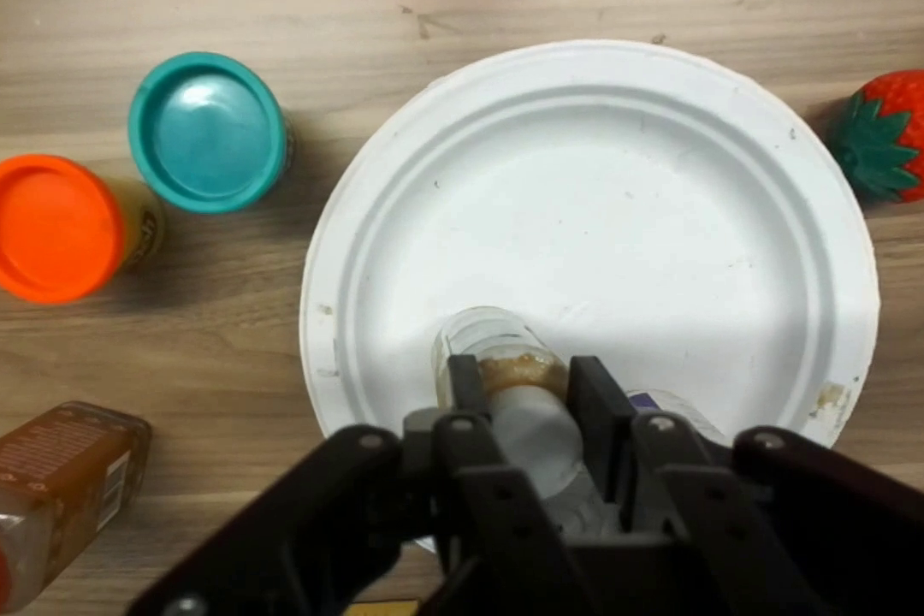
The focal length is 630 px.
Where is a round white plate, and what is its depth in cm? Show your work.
Location: (594, 189)
Endpoints: (315, 234), (871, 245)
Size in pixels = sqrt((871 - 315)**2 + (245 - 234)**2) = 556 px
True size ~ 20.5 cm
Depth = focal length * true size / size in pixels = 630 * 20.5 / 556 = 23.2 cm
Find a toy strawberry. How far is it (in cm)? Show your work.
Location: (894, 129)
Endpoints: (892, 73), (892, 201)
Size in pixels = 201 - 73 = 128 px
True size ~ 4.3 cm
Depth = focal length * true size / size in pixels = 630 * 4.3 / 128 = 21.2 cm
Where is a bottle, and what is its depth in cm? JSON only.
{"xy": [4, 516], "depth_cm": 20.2}
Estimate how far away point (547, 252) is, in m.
0.256
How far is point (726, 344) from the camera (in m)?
0.257
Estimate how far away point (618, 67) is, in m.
0.221
